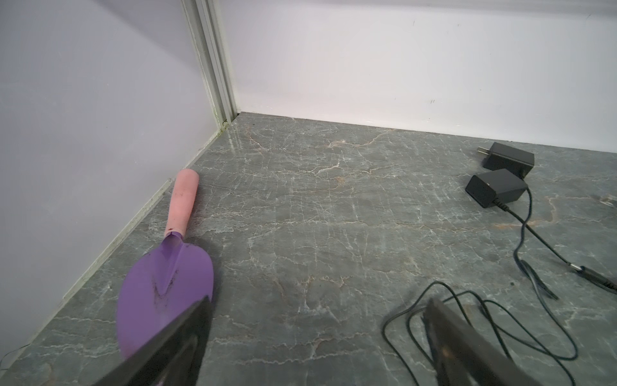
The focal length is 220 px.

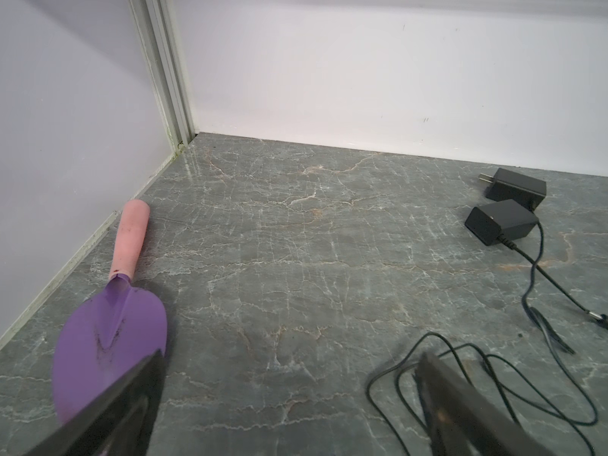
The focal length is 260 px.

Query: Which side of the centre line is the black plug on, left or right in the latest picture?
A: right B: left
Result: A
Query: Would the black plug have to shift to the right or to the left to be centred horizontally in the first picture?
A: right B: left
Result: B
